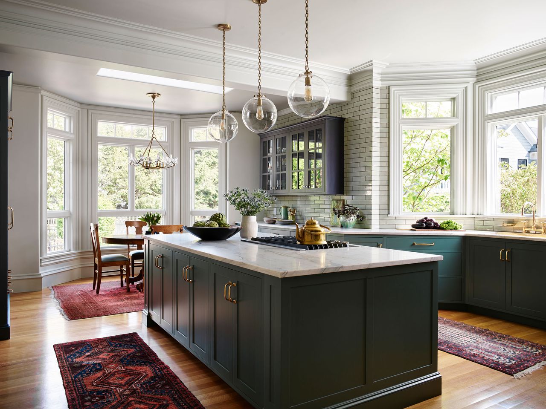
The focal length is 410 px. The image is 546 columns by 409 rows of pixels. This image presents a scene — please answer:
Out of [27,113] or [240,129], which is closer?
[27,113]

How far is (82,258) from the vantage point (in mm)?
6984

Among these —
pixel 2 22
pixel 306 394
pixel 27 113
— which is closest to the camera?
pixel 306 394

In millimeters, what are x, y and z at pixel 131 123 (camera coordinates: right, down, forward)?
(-2597, -1488, 7422)

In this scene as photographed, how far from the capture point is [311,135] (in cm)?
598

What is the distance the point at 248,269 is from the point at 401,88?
4100mm

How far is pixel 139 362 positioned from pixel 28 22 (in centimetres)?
319

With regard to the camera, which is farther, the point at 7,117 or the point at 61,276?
the point at 61,276

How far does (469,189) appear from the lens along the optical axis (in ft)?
17.3

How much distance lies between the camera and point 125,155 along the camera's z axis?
24.4 ft

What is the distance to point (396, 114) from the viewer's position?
545cm

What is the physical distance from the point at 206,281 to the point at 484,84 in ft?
14.5

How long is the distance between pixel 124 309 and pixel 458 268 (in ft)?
13.0

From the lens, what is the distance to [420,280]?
8.57 feet

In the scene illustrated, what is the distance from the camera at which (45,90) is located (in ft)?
20.0

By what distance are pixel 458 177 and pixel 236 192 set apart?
3.16 meters

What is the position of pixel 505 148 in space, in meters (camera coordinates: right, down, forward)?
(2.87, -0.69, 5.01)

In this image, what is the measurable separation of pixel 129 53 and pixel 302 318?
3407 millimetres

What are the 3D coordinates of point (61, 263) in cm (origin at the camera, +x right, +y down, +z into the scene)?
(-341, 94, 652)

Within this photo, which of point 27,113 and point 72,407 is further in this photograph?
point 27,113

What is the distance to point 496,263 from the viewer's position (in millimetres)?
4395

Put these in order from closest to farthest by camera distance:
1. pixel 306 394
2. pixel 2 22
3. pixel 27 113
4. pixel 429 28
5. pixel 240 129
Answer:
pixel 306 394 < pixel 2 22 < pixel 429 28 < pixel 27 113 < pixel 240 129

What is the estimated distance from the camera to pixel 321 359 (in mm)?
2207
